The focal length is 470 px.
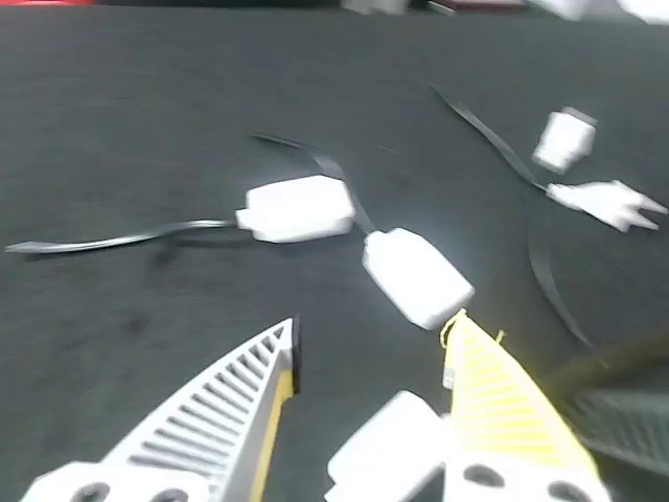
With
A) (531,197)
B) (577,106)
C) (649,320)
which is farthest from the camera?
(577,106)

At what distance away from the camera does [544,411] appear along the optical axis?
0.284ft

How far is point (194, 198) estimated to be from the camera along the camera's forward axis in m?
0.28

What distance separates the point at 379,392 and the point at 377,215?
0.10m

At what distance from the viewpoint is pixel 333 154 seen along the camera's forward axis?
302 mm

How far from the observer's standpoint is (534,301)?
254 millimetres

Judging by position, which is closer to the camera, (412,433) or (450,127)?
(412,433)

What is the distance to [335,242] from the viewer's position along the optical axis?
27.0 centimetres

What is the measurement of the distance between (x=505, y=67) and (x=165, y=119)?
0.795ft

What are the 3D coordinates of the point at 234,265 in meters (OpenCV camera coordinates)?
(-0.049, 0.011, 0.262)

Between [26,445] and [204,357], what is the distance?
0.09 meters

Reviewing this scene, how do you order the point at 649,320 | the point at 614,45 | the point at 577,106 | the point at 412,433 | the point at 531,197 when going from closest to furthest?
the point at 412,433
the point at 649,320
the point at 531,197
the point at 577,106
the point at 614,45

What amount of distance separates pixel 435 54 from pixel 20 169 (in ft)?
0.95

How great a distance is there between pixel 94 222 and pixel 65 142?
0.220 ft

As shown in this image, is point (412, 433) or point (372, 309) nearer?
point (412, 433)

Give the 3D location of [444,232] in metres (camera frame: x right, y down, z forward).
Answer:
(0.070, -0.007, 0.274)

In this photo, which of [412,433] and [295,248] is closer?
[412,433]

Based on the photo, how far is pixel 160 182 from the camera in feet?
0.95

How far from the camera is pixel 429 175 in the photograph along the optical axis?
0.968 feet

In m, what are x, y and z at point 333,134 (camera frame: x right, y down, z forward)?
(0.007, -0.072, 0.310)

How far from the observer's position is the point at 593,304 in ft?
0.83

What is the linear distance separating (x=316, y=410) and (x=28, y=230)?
191 millimetres

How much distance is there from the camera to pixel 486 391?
94 mm
